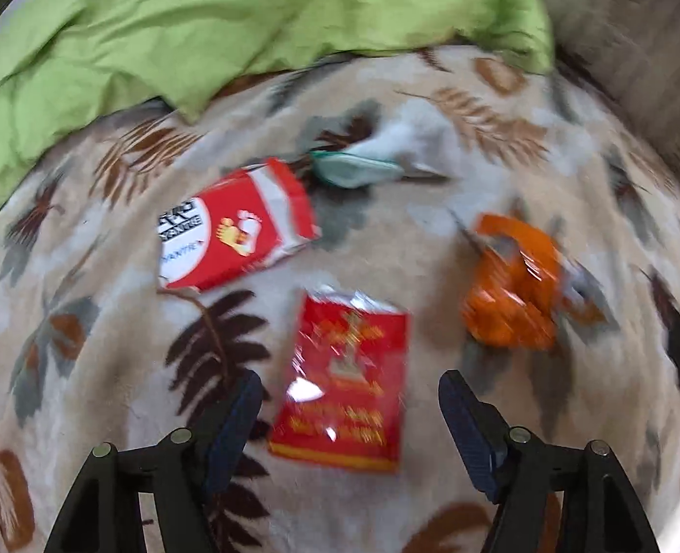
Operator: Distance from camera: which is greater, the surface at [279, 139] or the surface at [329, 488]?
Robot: the surface at [279, 139]
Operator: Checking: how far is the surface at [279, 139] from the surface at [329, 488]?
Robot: 0.24 meters
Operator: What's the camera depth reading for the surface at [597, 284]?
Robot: 0.17 meters
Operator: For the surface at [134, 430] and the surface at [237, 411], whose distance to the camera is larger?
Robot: the surface at [134, 430]
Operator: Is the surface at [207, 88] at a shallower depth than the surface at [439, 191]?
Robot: no
